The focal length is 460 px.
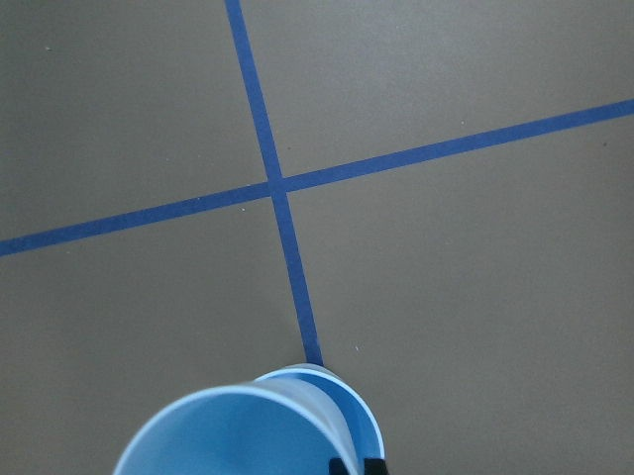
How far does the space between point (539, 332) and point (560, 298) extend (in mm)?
26

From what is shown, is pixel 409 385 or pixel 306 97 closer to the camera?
pixel 409 385

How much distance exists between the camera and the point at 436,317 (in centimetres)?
28.9

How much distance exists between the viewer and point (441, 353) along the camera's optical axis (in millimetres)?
286

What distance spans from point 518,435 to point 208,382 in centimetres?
19.4

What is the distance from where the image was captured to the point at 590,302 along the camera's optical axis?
0.946 ft

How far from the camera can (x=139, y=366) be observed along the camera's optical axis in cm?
28.7

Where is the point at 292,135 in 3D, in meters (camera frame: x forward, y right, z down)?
(0.304, -0.016, -0.067)

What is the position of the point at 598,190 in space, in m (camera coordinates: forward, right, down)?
(0.296, 0.183, -0.030)

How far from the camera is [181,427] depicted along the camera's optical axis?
202 millimetres

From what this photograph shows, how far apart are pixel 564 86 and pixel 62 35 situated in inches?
13.50

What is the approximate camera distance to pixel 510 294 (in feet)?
0.950

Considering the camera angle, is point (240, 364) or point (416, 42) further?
point (416, 42)

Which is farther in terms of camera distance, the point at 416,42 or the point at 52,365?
the point at 416,42

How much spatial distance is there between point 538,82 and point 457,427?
0.755 feet

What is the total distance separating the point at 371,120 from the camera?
0.998 ft

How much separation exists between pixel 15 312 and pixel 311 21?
27.4 cm

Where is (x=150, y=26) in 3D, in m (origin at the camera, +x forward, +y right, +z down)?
(0.314, -0.115, -0.145)

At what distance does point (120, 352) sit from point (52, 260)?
0.247 ft

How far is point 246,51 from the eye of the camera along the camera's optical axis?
31.1cm

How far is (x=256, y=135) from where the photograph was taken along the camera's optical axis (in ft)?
0.998
